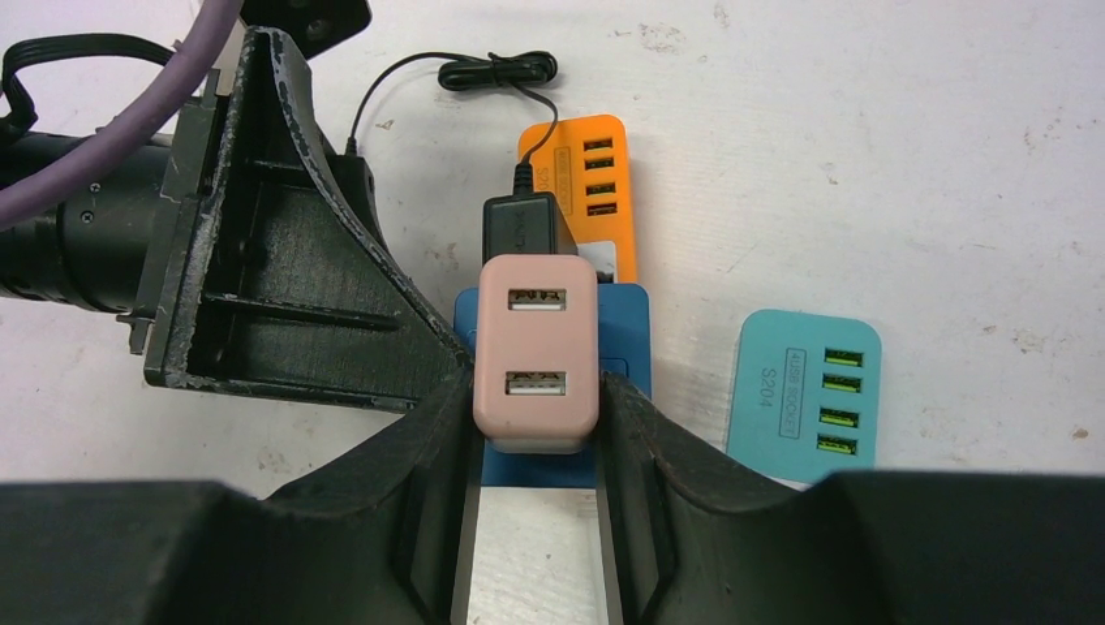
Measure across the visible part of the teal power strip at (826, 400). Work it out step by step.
Actual span ≈ 5.0 cm
Edges: (732, 389), (878, 407)
Apparent span = √((878 − 732)² + (407 − 389)²) = 147 px
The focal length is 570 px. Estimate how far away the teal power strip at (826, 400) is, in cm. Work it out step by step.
Distance from the camera = focal length × actual span / apparent span = 570 × 5.0 / 147 = 19.4 cm
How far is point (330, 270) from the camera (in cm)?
15.9
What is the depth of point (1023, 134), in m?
0.239
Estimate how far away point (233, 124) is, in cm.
14.6
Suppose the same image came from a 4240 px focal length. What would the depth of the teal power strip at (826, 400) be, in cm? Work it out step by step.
Distance from the camera = focal length × actual span / apparent span = 4240 × 5.0 / 147 = 144.2 cm
